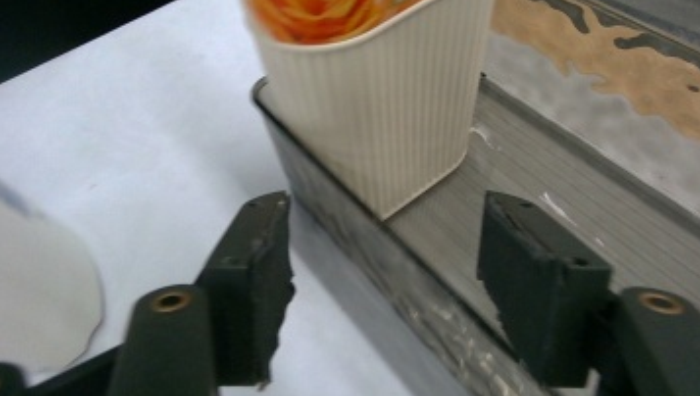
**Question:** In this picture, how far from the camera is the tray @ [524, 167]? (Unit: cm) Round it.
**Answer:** 24 centimetres

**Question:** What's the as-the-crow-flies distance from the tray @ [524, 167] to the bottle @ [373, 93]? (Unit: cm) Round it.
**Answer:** 13 centimetres

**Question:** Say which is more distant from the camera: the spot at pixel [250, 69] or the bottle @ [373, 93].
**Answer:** the spot at pixel [250, 69]

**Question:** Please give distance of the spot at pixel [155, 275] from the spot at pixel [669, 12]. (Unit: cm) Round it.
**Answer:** 155 centimetres

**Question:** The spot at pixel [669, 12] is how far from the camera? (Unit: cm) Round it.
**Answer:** 123 centimetres

